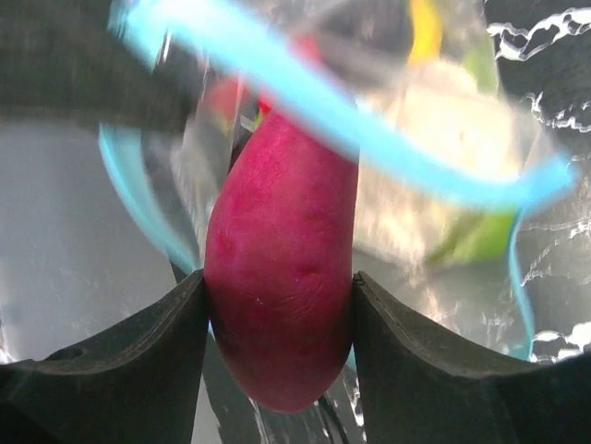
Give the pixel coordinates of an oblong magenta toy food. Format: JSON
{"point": [283, 259]}

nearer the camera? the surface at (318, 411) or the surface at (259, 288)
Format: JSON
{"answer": "surface at (259, 288)"}

